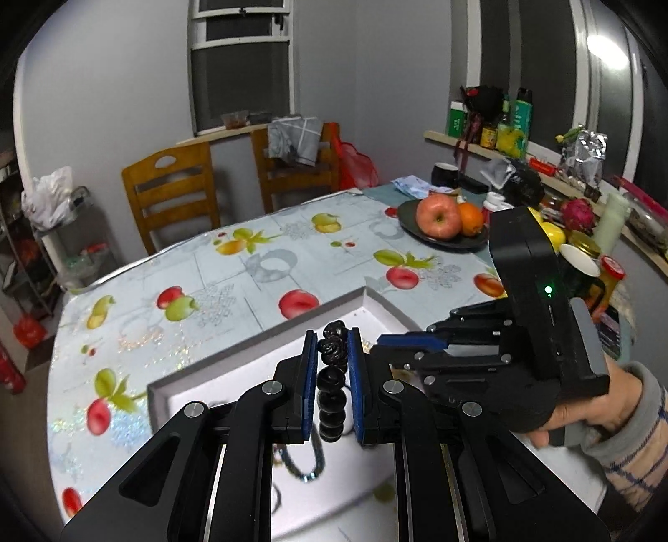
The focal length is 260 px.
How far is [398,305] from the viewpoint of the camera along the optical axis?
0.352m

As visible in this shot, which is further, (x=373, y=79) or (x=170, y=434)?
(x=373, y=79)

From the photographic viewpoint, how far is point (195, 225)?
43.90 inches

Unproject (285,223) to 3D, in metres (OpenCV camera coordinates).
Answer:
(-0.104, -0.112, 0.535)

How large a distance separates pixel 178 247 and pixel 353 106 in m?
1.280

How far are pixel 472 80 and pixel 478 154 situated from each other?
0.375m

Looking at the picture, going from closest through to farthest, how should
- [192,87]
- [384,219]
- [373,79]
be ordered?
1. [384,219]
2. [192,87]
3. [373,79]

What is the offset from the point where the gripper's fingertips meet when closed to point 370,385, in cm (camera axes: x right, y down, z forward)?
(1.3, 0.2, -4.9)

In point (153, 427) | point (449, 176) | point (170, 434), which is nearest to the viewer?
point (170, 434)

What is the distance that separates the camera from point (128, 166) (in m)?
0.739

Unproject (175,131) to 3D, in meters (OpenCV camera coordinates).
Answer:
(-0.708, -0.642, 0.850)

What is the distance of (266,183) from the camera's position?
3.595 ft

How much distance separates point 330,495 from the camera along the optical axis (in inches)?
6.49

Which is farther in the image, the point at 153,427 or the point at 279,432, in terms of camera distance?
the point at 153,427

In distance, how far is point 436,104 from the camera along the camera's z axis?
2.745 feet

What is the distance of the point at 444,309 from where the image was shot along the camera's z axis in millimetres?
346

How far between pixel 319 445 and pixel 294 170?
117.6 cm

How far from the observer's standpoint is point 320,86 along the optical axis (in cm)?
109.0

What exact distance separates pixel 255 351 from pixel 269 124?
1.070m

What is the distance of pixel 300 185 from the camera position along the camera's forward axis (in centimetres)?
116.7

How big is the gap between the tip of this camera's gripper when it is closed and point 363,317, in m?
0.204

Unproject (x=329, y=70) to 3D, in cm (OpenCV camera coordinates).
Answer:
(-3.0, -109.5, 105.2)

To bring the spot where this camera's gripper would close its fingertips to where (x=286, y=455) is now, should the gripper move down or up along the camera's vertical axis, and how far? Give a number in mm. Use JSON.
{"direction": "down", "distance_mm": 132}

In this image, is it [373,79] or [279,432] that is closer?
[279,432]

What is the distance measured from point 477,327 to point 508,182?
46.8 centimetres

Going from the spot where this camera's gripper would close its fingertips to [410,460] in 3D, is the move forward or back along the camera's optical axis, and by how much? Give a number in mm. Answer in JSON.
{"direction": "back", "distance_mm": 84}

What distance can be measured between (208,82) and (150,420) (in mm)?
1334
